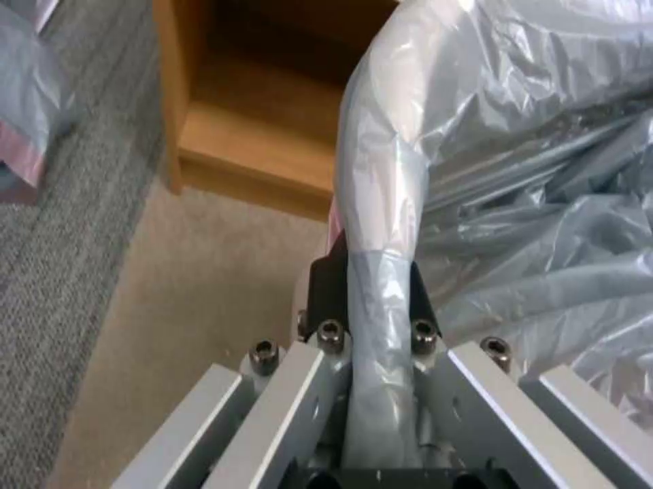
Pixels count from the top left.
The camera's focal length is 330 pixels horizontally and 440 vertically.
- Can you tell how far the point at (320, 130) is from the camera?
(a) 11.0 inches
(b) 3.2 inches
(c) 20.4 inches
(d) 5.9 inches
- c
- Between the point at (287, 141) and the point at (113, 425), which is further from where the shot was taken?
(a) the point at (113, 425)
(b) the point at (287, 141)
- b
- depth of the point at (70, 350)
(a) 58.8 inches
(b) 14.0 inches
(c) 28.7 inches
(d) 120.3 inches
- b
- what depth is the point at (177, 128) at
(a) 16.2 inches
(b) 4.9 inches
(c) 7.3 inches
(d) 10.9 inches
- a
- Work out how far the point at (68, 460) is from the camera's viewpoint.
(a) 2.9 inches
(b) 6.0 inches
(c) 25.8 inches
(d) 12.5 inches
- d
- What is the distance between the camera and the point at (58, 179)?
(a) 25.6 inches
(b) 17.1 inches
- b
